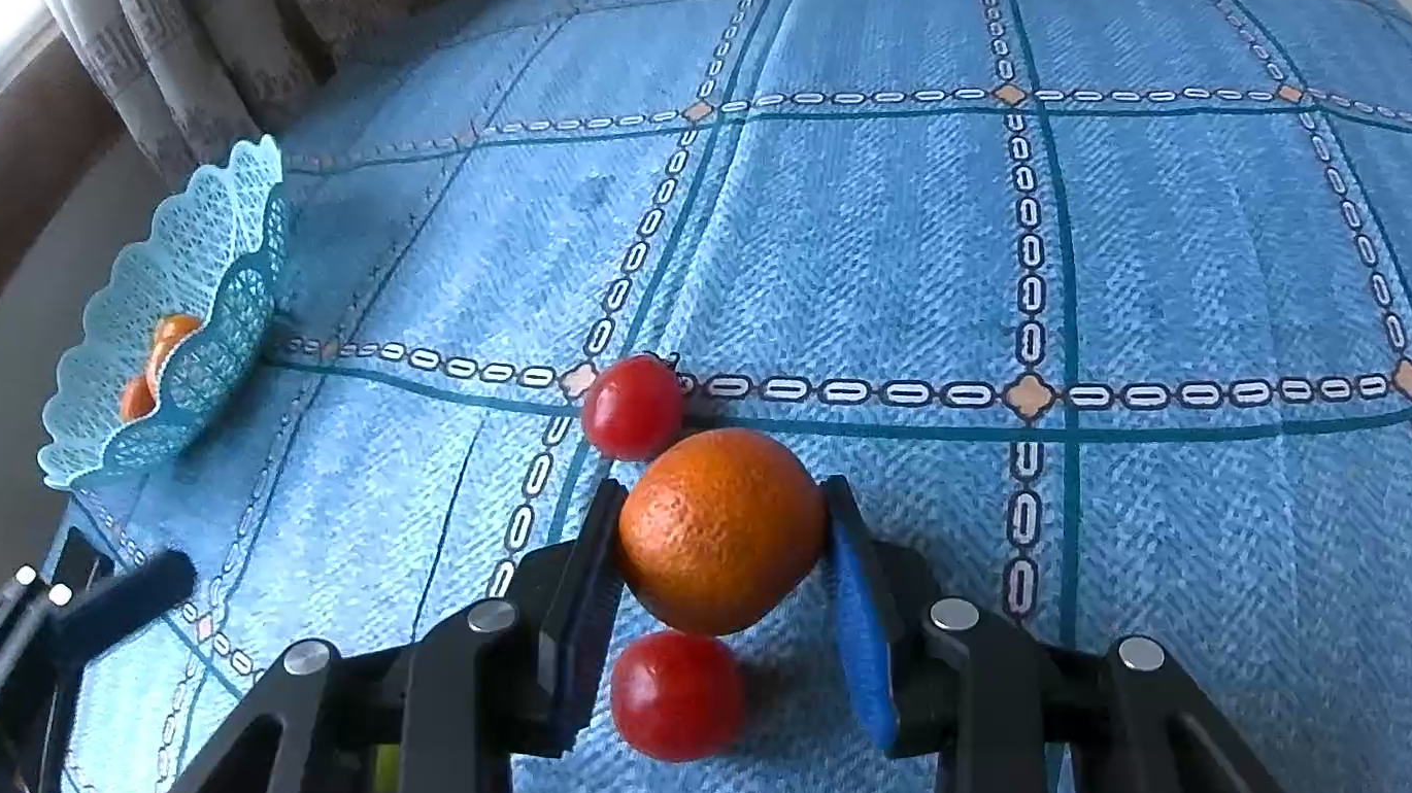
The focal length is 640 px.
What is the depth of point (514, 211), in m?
0.244
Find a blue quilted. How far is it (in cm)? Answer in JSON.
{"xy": [1120, 242], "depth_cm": 16.0}
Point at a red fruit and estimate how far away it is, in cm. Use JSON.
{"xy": [679, 692], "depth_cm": 10.5}
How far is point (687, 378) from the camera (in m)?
0.176
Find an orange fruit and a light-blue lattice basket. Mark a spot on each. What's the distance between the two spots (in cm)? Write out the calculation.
Orange fruit: pixel (726, 516), depth ≈ 9.7 cm
Light-blue lattice basket: pixel (210, 261), depth ≈ 29.1 cm
Offset in the image plane ≈ 32.0 cm
Depth offset = 29.1 - 9.7 = 19.4 cm
Total distance = sqrt(offset in the image plane^2 + depth offset^2) = sqrt(32.0^2 + 19.4^2) = 37.4 cm
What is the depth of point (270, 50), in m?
0.363
